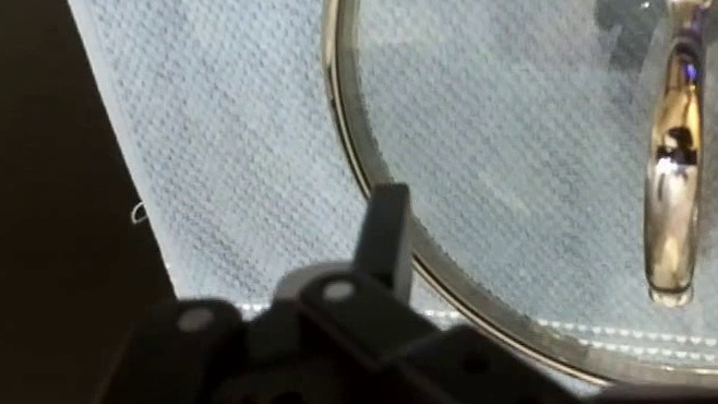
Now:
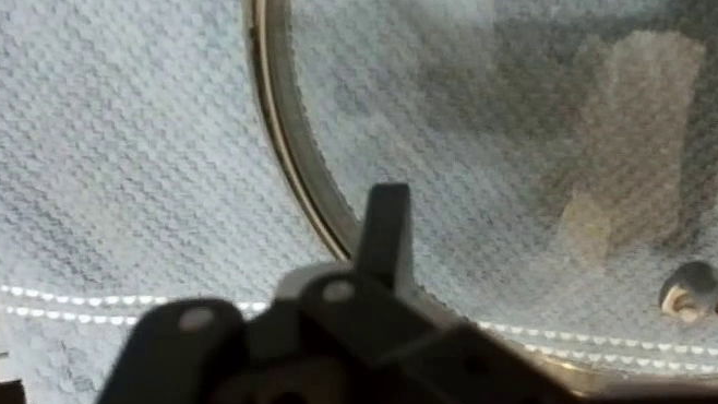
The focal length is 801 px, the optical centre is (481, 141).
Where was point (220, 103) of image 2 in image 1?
[324, 153]
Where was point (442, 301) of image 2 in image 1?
[504, 302]
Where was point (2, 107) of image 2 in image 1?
[186, 165]
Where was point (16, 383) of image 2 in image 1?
hidden
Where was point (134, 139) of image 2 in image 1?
[271, 183]
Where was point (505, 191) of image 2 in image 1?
[536, 209]
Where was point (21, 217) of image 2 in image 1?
[203, 244]
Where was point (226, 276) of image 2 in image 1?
hidden
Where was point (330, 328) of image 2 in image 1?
on the gripper
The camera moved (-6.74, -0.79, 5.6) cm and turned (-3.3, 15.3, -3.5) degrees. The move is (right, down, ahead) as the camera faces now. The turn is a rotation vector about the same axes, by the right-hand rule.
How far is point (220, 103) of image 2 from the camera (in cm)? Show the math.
Match in image 1: (324, 153)
Lens distortion: small
Without the rotation = (324, 153) rotated by (3.3, -15.3, 3.5) degrees = (84, 88)
Parallax in x = 84 - 220 = -136 px
Pixels from centre = 84 - 481 = -397 px
Depth = (focal length × move right - pixels from centre × move ahead) / parallax = (801 × (-6.74) - (-397) × 5.6) / (-136) = (-5398.74 - (-2223.2)) / (-136) = -3175.54 / (-136) = 23.3 cm
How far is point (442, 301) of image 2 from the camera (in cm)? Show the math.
Match in image 1: (504, 302)
Lens distortion: small
Without the rotation = (504, 302) rotated by (3.3, -15.3, 3.5) degrees = (279, 253)
Parallax in x = 279 - 442 = -163 px
Pixels from centre = 279 - 481 = -202 px
Depth = (focal length × move right - pixels from centre × move ahead) / parallax = (801 × (-6.74) - (-202) × 5.6) / (-163) = (-5398.74 - (-1131.2)) / (-163) = -4267.54 / (-163) = 26.2 cm
